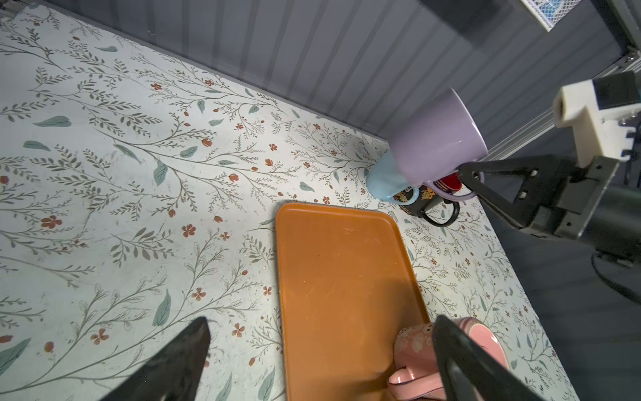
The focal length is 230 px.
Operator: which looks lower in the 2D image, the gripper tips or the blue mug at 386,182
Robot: The gripper tips
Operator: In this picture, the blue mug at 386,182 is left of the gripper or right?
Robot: right
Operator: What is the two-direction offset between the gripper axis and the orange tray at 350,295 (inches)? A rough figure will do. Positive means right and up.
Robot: 2, -8
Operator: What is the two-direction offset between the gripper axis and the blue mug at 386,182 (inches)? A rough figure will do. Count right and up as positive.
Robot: 5, -4
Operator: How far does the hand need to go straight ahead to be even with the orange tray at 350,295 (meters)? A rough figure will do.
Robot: 0.20
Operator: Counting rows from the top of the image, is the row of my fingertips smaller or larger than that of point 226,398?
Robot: Smaller
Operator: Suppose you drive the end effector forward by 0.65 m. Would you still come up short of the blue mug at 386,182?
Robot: No
